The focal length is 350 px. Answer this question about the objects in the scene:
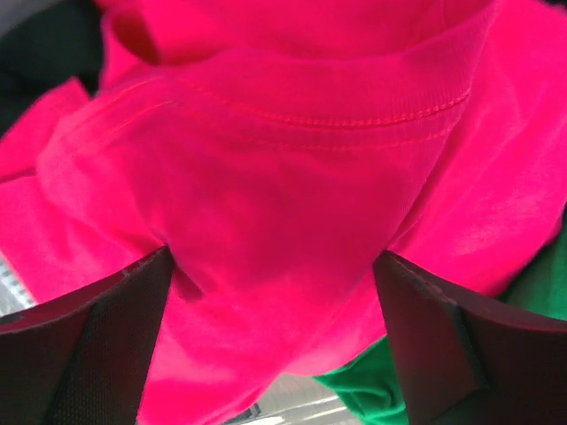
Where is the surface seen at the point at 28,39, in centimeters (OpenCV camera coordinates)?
(-13.2, -9.1, 17.8)

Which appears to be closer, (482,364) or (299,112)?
(482,364)

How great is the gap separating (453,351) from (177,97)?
12.3cm

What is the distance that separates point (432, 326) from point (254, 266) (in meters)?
0.072

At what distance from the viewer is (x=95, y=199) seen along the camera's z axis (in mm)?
147

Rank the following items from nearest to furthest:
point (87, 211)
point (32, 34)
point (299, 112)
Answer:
point (299, 112), point (87, 211), point (32, 34)

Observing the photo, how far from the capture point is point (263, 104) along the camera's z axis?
0.423 feet

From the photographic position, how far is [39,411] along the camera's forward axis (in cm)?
6.7

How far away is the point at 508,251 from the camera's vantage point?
173 mm

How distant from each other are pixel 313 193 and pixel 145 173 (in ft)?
0.225

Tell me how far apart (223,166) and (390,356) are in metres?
0.146

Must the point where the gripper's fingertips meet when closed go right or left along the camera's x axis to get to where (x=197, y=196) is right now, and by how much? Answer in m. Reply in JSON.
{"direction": "left", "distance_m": 0.032}

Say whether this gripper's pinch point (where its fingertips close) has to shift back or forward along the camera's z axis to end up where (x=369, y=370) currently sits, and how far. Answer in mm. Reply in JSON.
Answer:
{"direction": "forward", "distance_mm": 50}

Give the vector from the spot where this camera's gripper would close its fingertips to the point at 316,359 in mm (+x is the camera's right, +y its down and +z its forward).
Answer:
(20, 57, 29)

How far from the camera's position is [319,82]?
12.9 cm

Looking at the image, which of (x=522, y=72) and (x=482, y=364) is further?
(x=522, y=72)

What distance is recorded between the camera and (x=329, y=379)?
0.668 feet

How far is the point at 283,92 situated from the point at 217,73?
0.026 m

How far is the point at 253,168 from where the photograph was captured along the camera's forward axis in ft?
0.450

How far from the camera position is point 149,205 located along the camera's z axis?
0.471 feet

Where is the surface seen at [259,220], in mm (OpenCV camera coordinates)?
(-10, 3, 141)

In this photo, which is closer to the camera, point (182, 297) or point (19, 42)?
point (182, 297)

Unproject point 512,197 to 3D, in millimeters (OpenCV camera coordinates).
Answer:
(107, -8, 161)

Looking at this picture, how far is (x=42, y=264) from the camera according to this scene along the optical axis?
0.189 metres

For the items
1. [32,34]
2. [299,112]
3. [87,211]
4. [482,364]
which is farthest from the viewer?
[32,34]

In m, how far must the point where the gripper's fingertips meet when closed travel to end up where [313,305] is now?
0.026

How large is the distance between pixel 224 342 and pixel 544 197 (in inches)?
6.51
